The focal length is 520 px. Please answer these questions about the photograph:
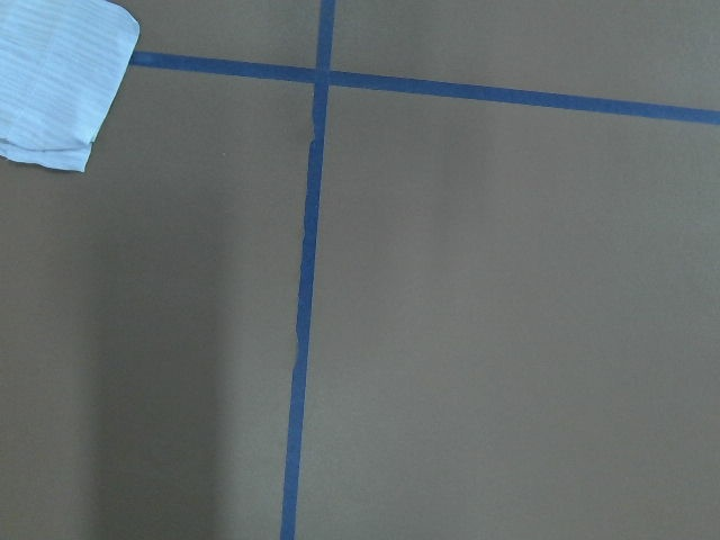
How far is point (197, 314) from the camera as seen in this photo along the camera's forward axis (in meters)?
0.356

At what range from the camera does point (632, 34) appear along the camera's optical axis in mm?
377

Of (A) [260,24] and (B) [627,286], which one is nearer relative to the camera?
(A) [260,24]

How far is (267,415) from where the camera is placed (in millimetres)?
361

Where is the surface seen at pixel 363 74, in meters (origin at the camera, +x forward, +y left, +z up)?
(0.362, -0.002, 0.135)

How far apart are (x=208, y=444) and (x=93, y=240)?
160 mm

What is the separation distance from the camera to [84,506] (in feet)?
1.156

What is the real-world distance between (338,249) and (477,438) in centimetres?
16.9

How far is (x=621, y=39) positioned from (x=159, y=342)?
1.287 feet

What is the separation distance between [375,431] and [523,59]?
11.23 inches

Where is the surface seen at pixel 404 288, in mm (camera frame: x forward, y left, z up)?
(368, -30, -14)

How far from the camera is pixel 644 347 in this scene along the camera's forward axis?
383mm

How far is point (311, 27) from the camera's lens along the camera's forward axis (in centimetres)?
35.9

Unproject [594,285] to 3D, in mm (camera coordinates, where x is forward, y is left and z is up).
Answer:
(379, -170, -12)

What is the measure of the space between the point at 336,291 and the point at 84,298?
0.556 feet

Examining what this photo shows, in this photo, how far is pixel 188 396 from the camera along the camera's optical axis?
35.7 centimetres

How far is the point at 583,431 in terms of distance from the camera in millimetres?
380

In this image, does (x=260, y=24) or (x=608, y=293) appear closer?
(x=260, y=24)

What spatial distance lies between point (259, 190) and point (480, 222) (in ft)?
0.516

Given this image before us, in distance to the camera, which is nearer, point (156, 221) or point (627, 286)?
point (156, 221)

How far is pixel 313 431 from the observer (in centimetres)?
36.4
